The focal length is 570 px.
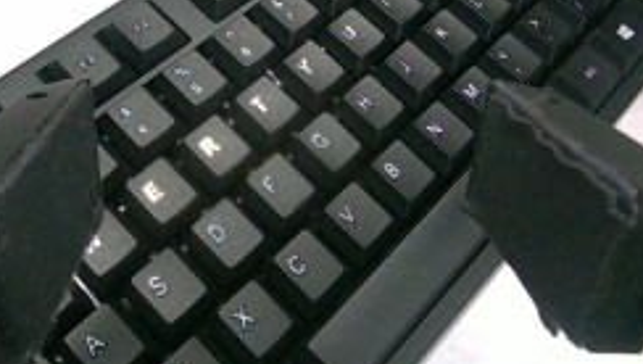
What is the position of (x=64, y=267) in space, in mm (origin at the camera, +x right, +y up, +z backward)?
(-43, -15, -92)

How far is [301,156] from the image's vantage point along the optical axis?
15.3 centimetres

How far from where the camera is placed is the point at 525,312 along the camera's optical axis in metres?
0.17

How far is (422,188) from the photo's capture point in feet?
0.51

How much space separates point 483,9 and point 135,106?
113mm

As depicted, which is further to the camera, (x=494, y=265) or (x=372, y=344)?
(x=494, y=265)

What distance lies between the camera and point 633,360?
0.568 feet

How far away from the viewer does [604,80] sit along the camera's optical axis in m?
0.19

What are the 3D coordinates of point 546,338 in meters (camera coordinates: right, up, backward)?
(0.062, -0.044, -0.169)

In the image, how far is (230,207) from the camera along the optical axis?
0.14 meters

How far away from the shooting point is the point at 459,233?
0.514ft

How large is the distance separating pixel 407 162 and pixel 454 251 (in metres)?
0.03

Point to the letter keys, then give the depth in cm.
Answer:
[217, 143], 14.6 cm

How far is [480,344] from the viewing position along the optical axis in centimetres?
16.4

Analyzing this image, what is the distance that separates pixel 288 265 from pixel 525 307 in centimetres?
7.5

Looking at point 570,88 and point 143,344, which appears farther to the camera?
point 570,88

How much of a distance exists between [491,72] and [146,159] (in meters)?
0.11

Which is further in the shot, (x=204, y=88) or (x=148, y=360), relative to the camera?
(x=204, y=88)
